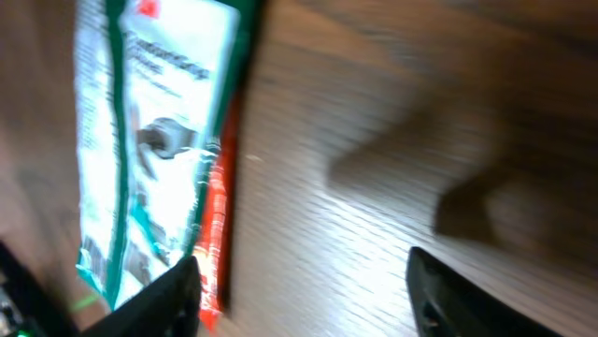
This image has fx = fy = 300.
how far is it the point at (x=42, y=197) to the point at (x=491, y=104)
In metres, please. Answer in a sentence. From the point at (x=42, y=197) to the point at (x=491, y=104) it is 0.391 m.
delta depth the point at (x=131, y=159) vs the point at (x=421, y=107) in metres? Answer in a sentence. Subtracting the depth of the point at (x=421, y=107) from that of the point at (x=131, y=159) gives 0.069 m.
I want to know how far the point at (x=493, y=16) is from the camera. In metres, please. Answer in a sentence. Seen from the camera, the point at (x=493, y=16) lies at a depth of 0.081 m.
